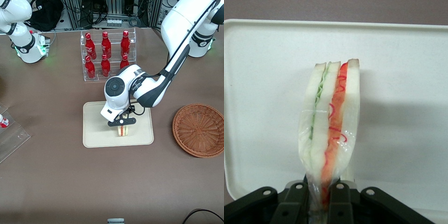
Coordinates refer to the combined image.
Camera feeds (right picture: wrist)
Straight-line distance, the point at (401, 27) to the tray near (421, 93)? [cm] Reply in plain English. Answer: Straight-line distance, the point at (401, 27) to the tray near (421, 93): 8.3 cm.
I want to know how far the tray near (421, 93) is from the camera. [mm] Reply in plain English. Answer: The camera sees the tray near (421, 93) at a depth of 224 mm.
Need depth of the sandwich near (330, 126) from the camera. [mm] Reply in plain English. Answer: The sandwich near (330, 126) lies at roughly 135 mm from the camera.
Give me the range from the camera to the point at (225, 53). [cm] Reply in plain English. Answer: The estimated depth of the point at (225, 53) from the camera is 23.9 cm.
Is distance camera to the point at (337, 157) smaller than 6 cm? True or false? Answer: false
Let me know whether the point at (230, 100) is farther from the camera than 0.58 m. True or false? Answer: false
